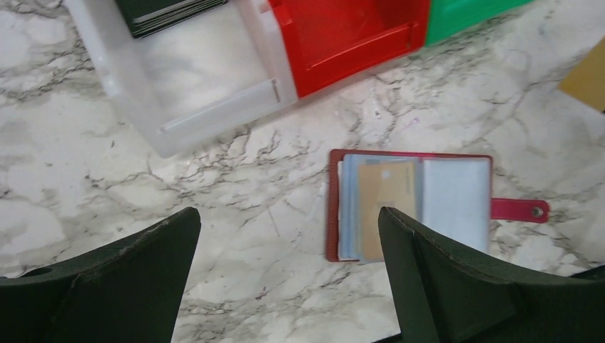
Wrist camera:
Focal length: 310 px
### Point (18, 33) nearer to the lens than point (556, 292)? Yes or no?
no

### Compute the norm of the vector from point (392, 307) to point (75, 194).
30.6 cm

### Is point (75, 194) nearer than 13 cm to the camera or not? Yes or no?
no

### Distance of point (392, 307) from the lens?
29.5 cm

